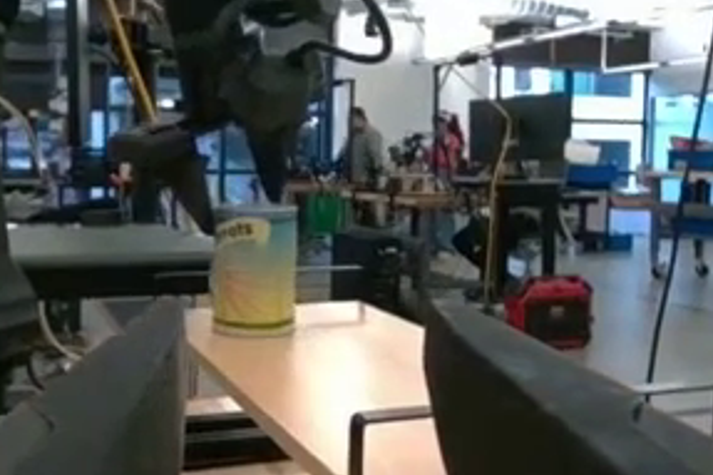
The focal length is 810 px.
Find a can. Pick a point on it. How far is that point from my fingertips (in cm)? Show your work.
Where the fingertips would meet: pixel (317, 331), depth ≈ 10.9 cm
Can: pixel (254, 237), depth ≈ 62.8 cm
Forward = object depth - fingertip depth = 62.8 - 10.9 = 51.9 cm
Right of the fingertips ≈ 0.1 cm
Down from the fingertips ≈ 1.5 cm
Distance = √(forward² + right² + down²) = √(51.9² + 0.1² + 1.5²) = 51.9 cm
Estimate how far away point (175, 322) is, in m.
0.10
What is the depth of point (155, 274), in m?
1.13
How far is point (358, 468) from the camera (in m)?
0.33
